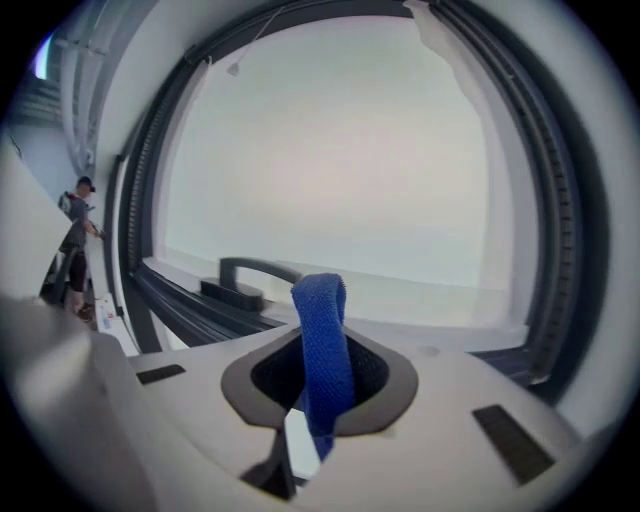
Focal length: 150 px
Query: Point [421, 253] vs point [289, 135]: is the first one nearer the camera?
Result: Yes.
Query: Depth check: is point [268, 158] in front of point [340, 115] from the camera's point of view?
Result: No.
Query: i need the depth for point [256, 261]
Roughly is fine.
Result: 168 millimetres.
Query: what depth is point [244, 308] at
Roughly is fine.
Result: 168 millimetres.
Query: Depth reading at point [400, 245]? Roughly is fine.
Result: 153 millimetres.
